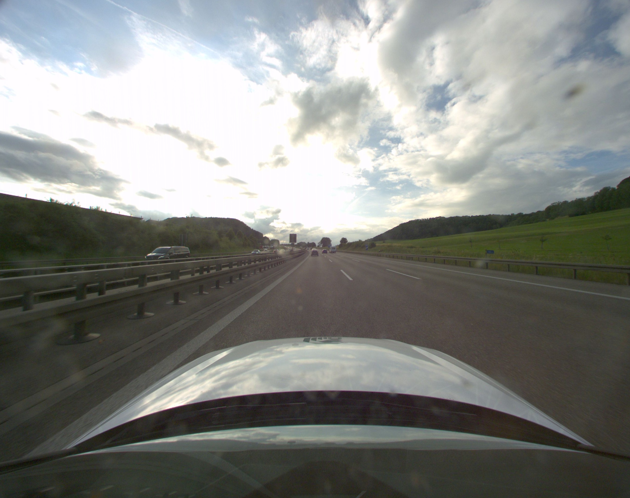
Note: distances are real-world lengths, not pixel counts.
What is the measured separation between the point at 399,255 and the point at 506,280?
29.2m

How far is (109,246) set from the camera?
3087 centimetres

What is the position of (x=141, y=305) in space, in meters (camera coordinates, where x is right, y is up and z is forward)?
(-4.00, -1.28, 5.30)

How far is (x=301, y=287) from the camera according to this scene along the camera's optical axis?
9436mm

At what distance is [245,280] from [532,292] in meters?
11.3

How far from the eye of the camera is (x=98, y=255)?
91.5 ft

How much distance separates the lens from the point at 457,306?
603 cm

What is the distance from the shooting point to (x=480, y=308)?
229 inches

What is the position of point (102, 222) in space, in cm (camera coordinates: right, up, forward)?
(-2770, 319, 3013)

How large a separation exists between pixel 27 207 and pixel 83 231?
4505 millimetres

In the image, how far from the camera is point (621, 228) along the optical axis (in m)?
62.1

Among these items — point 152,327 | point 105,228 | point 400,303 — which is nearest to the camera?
point 152,327

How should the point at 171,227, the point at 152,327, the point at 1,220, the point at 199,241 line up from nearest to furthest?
the point at 152,327 → the point at 1,220 → the point at 171,227 → the point at 199,241

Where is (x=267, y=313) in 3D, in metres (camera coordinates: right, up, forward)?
(-1.22, -1.55, 5.60)

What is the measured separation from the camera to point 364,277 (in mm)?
12401

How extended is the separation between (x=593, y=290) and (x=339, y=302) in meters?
8.86

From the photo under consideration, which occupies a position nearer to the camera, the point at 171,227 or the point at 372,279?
the point at 372,279

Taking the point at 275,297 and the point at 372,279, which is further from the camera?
the point at 372,279

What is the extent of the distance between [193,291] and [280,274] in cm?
650

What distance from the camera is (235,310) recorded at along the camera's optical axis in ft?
19.1

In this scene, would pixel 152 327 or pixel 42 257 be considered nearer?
pixel 152 327

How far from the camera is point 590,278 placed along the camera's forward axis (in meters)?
11.5

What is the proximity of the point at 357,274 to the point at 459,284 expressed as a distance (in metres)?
5.35
